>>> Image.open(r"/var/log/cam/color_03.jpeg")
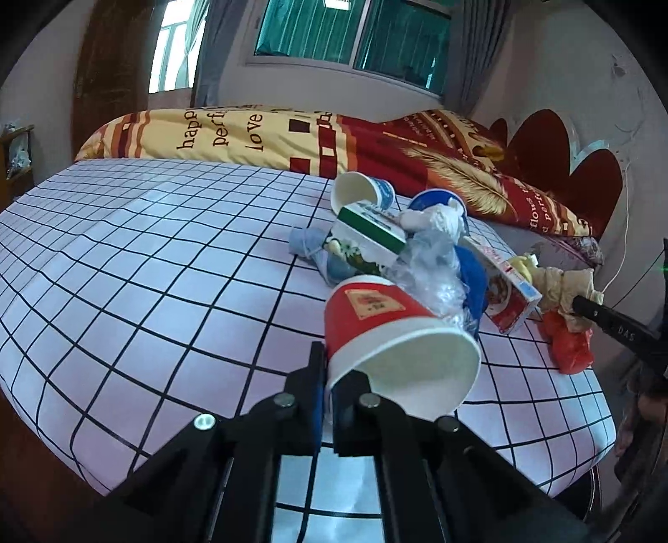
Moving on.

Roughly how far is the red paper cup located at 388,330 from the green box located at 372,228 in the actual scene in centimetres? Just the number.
10.0
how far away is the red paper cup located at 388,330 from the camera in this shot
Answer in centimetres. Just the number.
9.2
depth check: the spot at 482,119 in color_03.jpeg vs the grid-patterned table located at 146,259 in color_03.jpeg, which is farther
spot at 482,119 in color_03.jpeg
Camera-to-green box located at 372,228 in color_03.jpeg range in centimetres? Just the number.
17.4
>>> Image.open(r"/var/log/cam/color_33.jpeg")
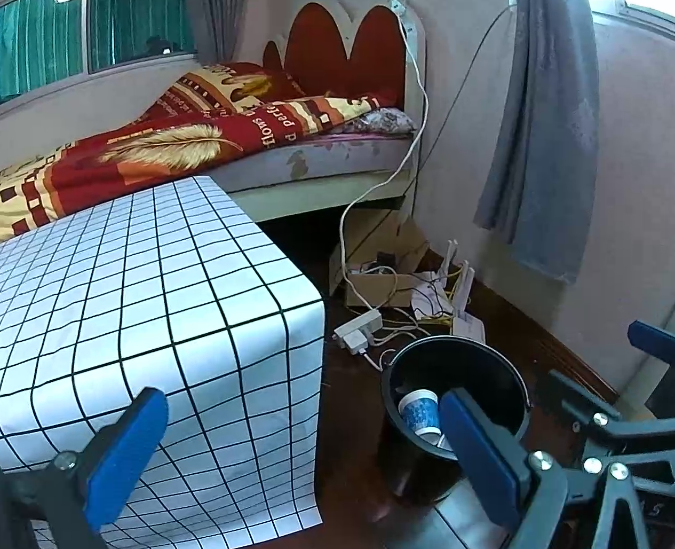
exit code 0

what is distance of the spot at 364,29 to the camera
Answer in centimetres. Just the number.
98.7
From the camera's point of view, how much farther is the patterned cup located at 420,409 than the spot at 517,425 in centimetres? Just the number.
10.0
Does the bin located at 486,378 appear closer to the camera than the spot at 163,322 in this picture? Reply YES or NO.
NO.
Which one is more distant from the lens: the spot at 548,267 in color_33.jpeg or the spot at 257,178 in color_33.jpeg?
spot at 257,178 in color_33.jpeg
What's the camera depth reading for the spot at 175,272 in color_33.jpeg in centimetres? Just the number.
30.9
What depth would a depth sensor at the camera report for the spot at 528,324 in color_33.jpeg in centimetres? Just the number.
84.9
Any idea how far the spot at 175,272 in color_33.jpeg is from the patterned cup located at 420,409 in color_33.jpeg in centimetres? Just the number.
42.5
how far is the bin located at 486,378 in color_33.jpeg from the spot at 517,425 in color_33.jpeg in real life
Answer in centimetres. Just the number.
12.9
